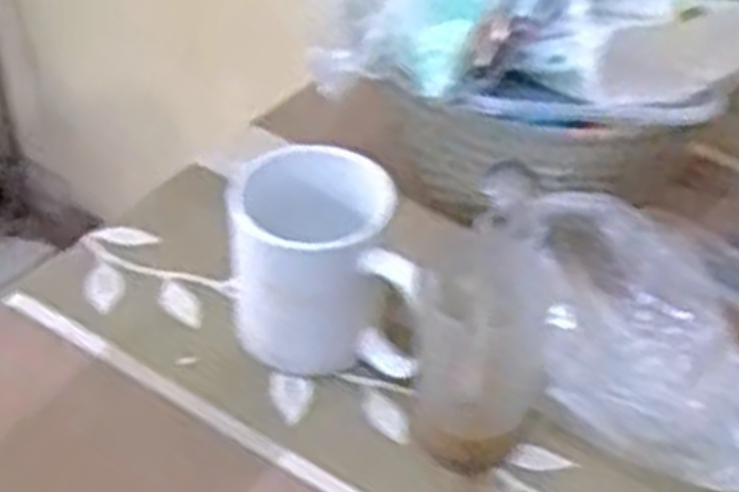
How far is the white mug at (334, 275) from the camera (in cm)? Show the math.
Opposite edges: (321, 144), (321, 378)
Physical span ≈ 12.2 cm
Span in the image = 378 - 144 = 234 px
Focal length ≈ 1220 px
Depth = focal length * physical span / span in the image = 1220 * 12.2 / 234 = 63.6 cm
